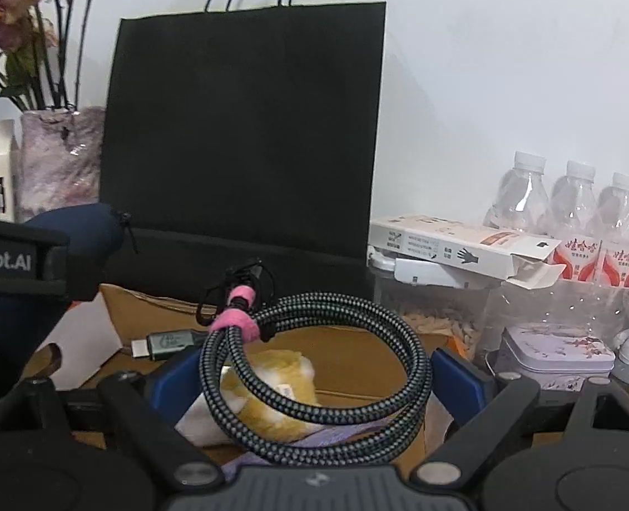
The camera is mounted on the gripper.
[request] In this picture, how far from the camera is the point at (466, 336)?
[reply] Approximately 33 cm.
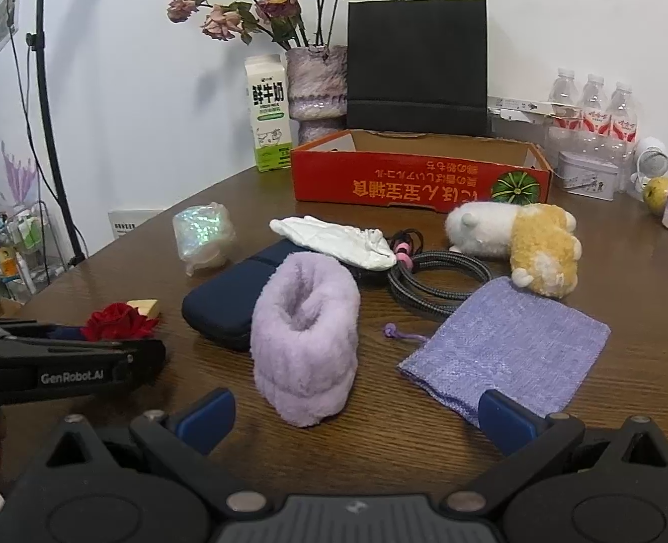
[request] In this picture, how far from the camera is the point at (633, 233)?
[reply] Approximately 38 cm.
